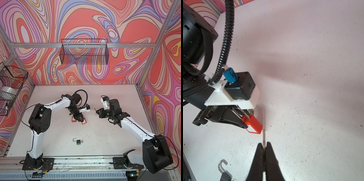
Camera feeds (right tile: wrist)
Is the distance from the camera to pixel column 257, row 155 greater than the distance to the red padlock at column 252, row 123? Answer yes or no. no
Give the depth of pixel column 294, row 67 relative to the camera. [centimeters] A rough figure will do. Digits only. 27
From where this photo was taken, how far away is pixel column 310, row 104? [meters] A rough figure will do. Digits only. 0.23
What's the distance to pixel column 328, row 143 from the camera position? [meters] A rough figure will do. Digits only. 0.19
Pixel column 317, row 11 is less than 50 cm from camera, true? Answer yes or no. yes
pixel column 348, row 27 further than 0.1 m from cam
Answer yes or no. yes
